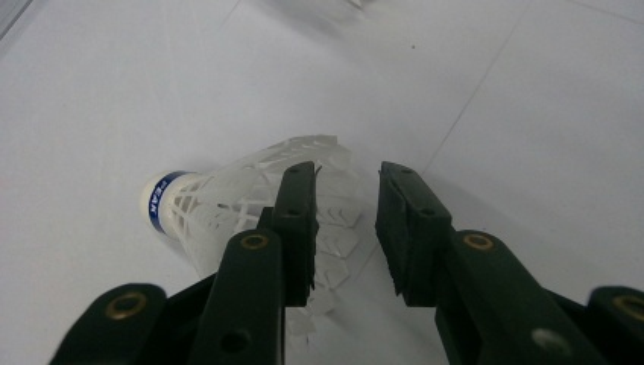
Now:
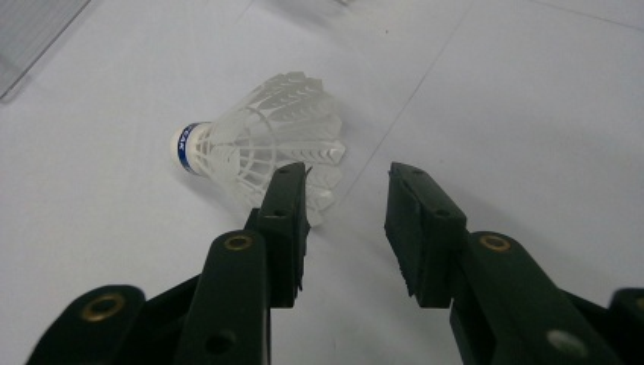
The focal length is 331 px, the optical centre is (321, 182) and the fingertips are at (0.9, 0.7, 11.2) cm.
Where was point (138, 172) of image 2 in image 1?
[106, 219]
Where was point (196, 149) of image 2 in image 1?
[174, 202]
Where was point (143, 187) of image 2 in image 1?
[112, 240]
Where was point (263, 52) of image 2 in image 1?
[256, 68]
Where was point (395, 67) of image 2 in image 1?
[425, 96]
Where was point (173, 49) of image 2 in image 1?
[145, 59]
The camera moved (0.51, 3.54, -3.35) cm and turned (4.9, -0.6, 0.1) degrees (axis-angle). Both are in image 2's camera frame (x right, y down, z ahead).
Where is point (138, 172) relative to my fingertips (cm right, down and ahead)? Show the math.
In image 1: (106, 219)
Lens distortion: small
With the camera's turn undone = (106, 219) rotated by (-4.9, 0.6, -0.1) degrees = (108, 248)
Disparity in y = 248 - 172 = 76 px
Pixels from centre = 248 - 182 = 66 px
Depth = (focal length × move down - pixels from centre × move ahead) / disparity = (331 × 3.54 - 66 × (-3.35)) / 76 = (1171.74 - (-221.1)) / 76 = 1392.84 / 76 = 18.3 cm
Right of the camera = (x - centre x) × depth / focal length = (138 - 321) × 18.3 / 331 = -10.1 cm
Down from the camera = (y - centre y) × depth / focal length = (172 - 182) × 18.3 / 331 = -0.6 cm
From the fingertips = (right, down, depth) - fingertips = (-10.1, -0.6, 18.3) - (0.9, 0.7, 11.2) = (-11.0, -1.3, 7.1) cm
Would closing now pinch that exact spot? no
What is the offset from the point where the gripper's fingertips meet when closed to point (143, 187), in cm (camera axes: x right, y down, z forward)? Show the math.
In image 1: (112, 240)
Lens distortion: small
With the camera's turn undone = (112, 240) rotated by (-4.9, 0.6, -0.1) degrees = (113, 270)
Disparity in y = 270 - 187 = 83 px
Pixels from centre = 270 - 182 = 88 px
Depth = (focal length × move down - pixels from centre × move ahead) / disparity = (331 × 3.54 - 88 × (-3.35)) / 83 = (1171.74 - (-294.8)) / 83 = 1466.54 / 83 = 17.7 cm
Right of the camera = (x - centre x) × depth / focal length = (143 - 321) × 17.7 / 331 = -9.5 cm
Down from the camera = (y - centre y) × depth / focal length = (187 - 182) × 17.7 / 331 = 0.3 cm
From the fingertips = (right, down, depth) - fingertips = (-9.5, 0.3, 17.7) - (0.9, 0.7, 11.2) = (-10.4, -0.4, 6.5) cm
Would closing now pinch that exact spot? no
